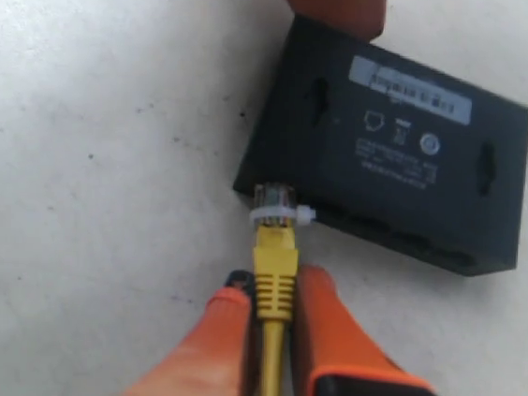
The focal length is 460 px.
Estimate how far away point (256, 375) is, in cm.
11.9
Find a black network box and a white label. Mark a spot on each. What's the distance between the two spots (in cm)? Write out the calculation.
Black network box: pixel (407, 156), depth ≈ 12.8 cm
White label: pixel (403, 87), depth ≈ 13.5 cm
Offset in the image plane ≈ 2.0 cm
Depth offset = 13.5 - 12.8 = 0.7 cm
Straight-line distance = sqrt(offset in the image plane^2 + depth offset^2) = sqrt(2.0^2 + 0.7^2) = 2.1 cm
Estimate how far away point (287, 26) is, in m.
0.17
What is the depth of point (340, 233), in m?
0.15
